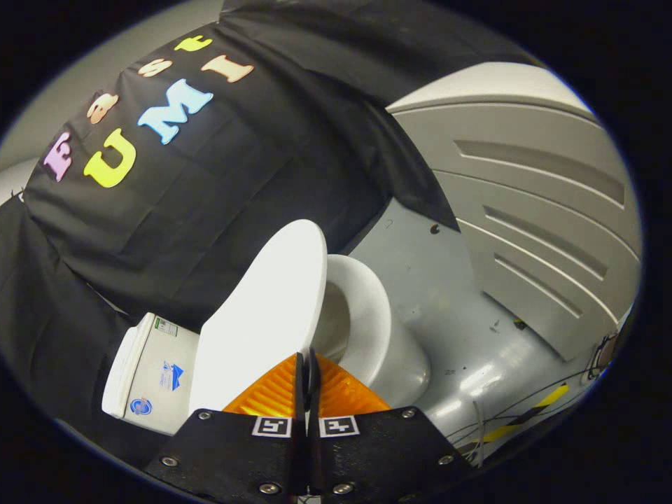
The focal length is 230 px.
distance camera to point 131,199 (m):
0.742
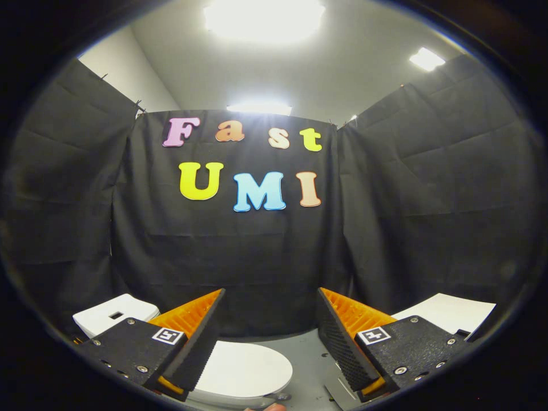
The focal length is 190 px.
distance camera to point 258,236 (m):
1.207
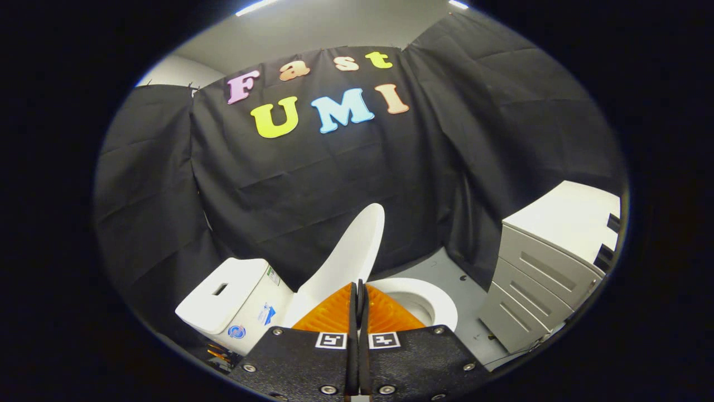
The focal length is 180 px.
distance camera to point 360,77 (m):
0.985
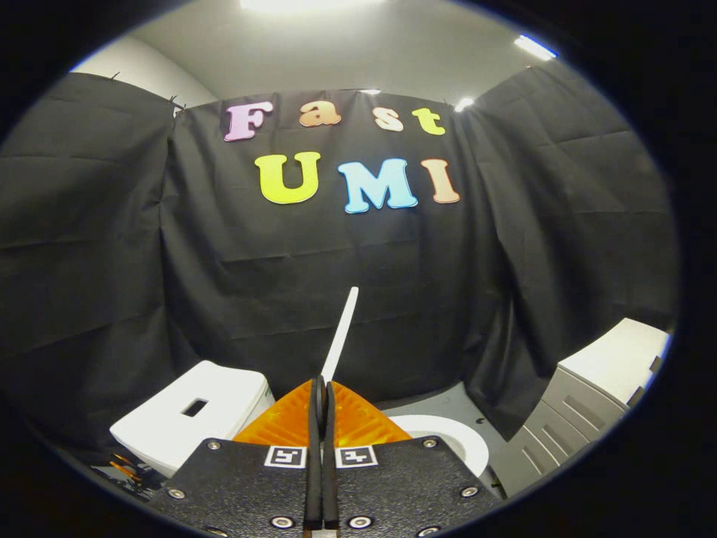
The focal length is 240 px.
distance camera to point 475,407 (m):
0.923
